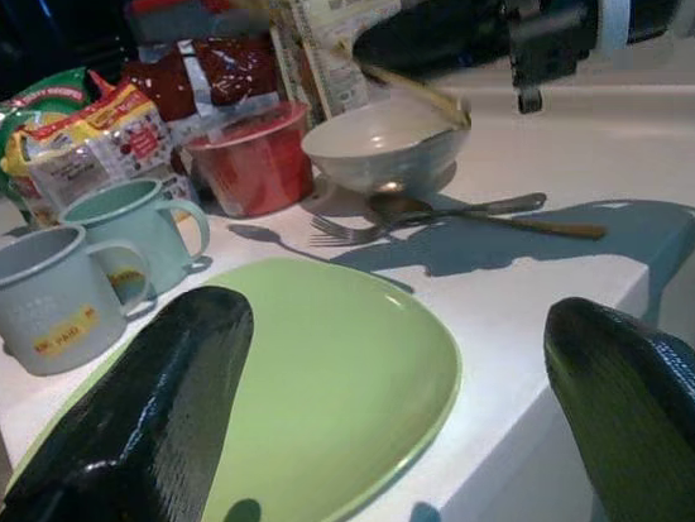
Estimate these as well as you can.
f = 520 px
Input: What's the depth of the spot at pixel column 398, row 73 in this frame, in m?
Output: 0.258 m
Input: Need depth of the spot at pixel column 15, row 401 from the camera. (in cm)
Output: 33.1 cm
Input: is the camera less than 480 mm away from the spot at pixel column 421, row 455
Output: Yes
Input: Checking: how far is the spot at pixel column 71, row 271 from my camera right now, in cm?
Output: 33.6 cm
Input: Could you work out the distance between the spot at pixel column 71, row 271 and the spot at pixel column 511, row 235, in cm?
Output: 29.9 cm
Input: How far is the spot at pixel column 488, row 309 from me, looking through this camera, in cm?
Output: 30.4 cm
